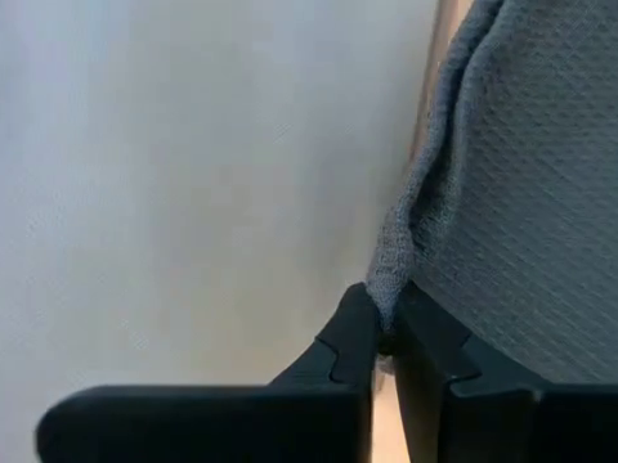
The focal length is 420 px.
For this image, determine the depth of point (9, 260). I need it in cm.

11.9 centimetres

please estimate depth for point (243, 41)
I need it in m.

0.153 metres

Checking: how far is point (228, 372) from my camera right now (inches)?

7.0 inches

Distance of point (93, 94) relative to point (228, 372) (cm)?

11.6 centimetres

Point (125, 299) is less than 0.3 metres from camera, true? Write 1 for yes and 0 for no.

1

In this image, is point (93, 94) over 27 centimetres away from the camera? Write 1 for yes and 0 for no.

0

